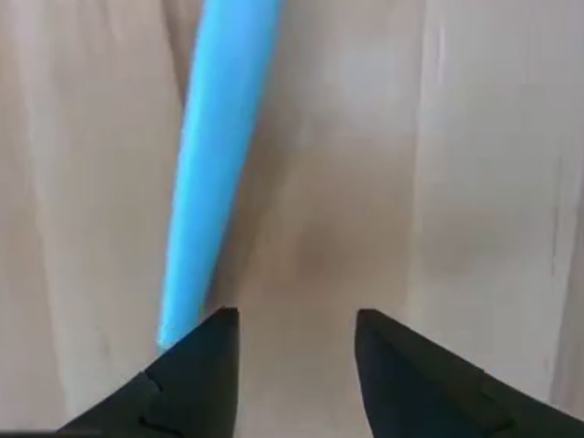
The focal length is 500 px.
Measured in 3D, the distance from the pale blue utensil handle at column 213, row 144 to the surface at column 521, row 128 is 75 millimeters.
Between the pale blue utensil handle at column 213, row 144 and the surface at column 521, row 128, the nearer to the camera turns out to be the pale blue utensil handle at column 213, row 144.
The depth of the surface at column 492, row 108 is 122 millimeters.
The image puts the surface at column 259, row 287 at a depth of 122 millimeters.
